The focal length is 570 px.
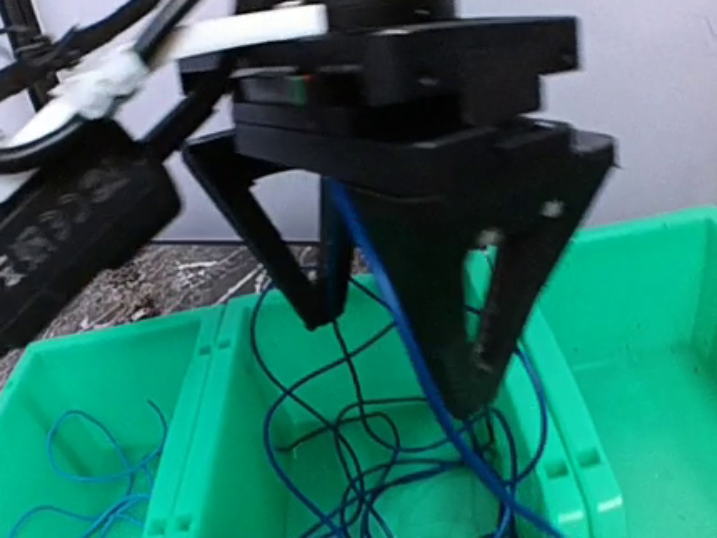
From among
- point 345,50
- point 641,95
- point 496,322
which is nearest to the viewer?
point 345,50

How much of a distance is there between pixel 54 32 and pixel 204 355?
52.1cm

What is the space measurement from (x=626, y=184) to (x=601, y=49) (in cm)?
10.7

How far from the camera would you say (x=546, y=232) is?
133 millimetres

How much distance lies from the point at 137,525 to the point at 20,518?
0.197 ft

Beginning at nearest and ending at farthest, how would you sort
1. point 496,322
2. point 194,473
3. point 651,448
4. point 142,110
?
point 496,322 → point 194,473 → point 651,448 → point 142,110

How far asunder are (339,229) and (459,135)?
0.098m

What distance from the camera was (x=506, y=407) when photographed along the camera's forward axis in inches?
7.25

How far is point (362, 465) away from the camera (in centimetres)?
25.8

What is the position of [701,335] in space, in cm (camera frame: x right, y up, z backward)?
(17.5, -3.4, -25.5)

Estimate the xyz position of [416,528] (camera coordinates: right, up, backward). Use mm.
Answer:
(24, -109, -223)

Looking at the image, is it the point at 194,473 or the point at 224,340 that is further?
the point at 224,340

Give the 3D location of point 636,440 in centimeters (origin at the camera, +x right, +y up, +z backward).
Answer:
(12.5, -7.7, -23.0)

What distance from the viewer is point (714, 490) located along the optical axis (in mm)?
196

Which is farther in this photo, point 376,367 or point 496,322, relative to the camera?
point 376,367

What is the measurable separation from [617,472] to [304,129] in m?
0.199

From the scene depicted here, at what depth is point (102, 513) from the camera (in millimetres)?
260

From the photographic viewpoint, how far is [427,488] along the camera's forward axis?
0.787ft

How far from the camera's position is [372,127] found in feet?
0.331

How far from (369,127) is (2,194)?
0.218ft

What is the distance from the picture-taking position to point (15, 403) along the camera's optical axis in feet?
0.786

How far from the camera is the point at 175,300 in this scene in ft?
1.433

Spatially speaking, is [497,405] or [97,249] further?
[497,405]
